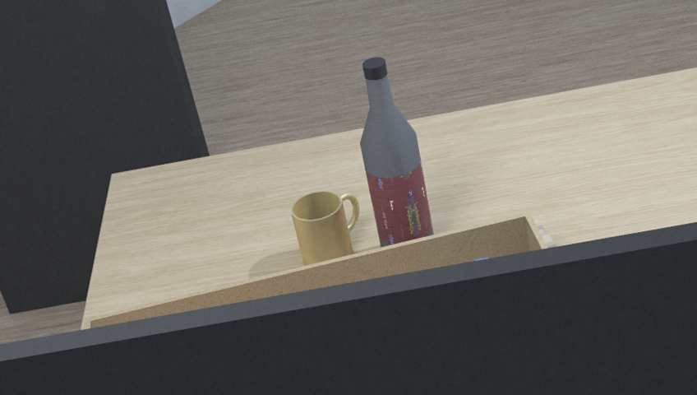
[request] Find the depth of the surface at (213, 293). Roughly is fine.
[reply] 166 cm
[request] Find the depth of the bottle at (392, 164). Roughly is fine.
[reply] 166 cm
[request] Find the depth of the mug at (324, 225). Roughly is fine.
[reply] 174 cm
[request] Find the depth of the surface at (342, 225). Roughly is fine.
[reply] 176 cm
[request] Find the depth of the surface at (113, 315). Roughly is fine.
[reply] 166 cm
